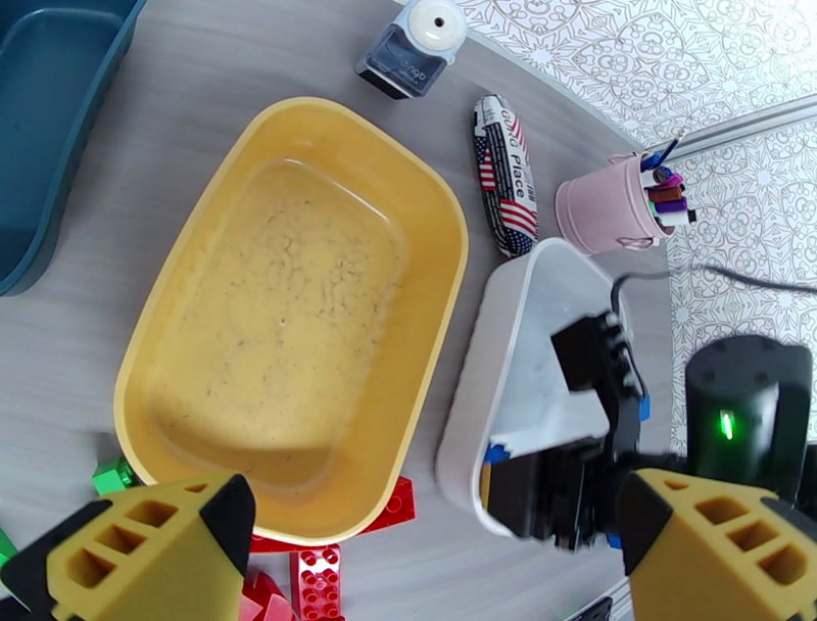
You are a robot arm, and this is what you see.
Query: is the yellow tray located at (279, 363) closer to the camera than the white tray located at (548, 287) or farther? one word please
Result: closer
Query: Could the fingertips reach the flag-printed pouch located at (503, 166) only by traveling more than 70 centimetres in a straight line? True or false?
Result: False
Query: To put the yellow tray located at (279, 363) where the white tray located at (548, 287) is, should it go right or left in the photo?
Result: right
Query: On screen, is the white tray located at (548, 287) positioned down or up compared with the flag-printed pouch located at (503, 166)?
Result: down
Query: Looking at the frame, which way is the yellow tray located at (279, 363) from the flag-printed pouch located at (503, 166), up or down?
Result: down
